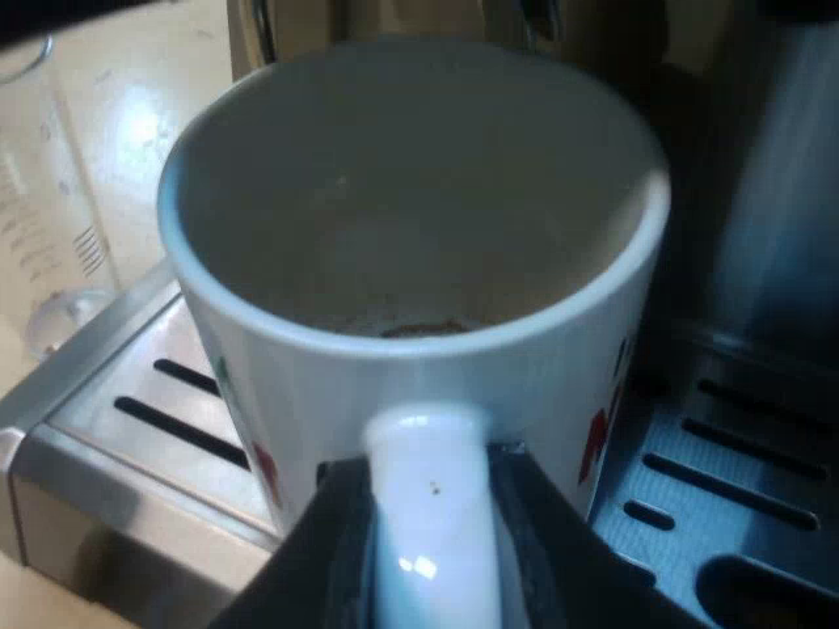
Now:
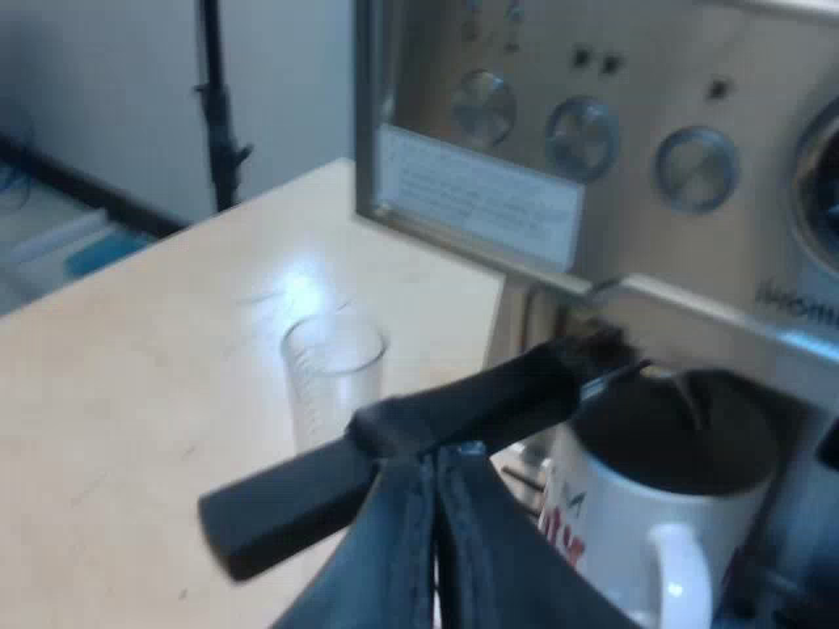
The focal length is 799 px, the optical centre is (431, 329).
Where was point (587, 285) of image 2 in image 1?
out of view
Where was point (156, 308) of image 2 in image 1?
out of view
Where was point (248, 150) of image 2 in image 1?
out of view
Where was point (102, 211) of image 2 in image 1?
out of view
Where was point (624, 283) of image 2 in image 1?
out of view
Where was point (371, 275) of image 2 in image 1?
[146, 42]
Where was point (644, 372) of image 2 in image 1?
out of view
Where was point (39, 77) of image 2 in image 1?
out of view
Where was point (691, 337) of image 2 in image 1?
out of view
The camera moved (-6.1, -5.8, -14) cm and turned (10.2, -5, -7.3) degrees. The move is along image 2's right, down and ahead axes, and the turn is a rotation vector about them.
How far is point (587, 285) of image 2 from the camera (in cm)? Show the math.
Match in image 1: out of view, so can't triangulate
Depth by eye ≈ 22.5 cm
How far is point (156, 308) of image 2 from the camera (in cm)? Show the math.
Match in image 1: out of view, so can't triangulate
Depth by eye ≈ 62.2 cm
